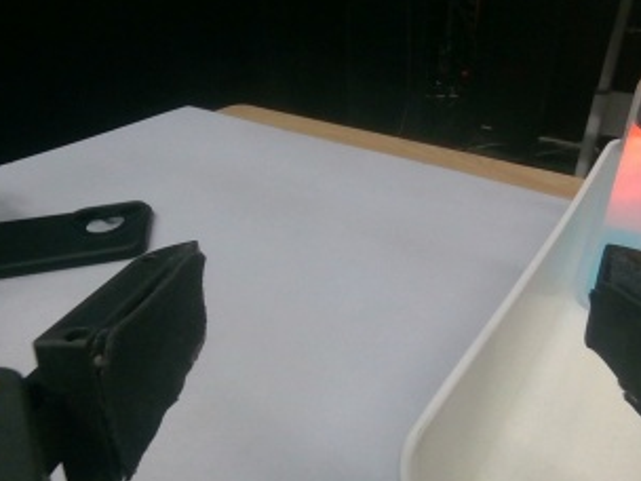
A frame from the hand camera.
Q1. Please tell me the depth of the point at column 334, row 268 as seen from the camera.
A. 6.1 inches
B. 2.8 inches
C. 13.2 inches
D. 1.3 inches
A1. C

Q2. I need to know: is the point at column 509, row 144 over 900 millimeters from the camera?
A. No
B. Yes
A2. B

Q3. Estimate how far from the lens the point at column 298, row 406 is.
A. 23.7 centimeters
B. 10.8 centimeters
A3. A

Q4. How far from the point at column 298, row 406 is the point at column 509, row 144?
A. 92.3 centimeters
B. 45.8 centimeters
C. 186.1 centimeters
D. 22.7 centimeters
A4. C

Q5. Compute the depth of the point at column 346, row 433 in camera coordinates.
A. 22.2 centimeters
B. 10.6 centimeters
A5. A

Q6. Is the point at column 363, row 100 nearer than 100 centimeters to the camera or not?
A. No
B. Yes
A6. A

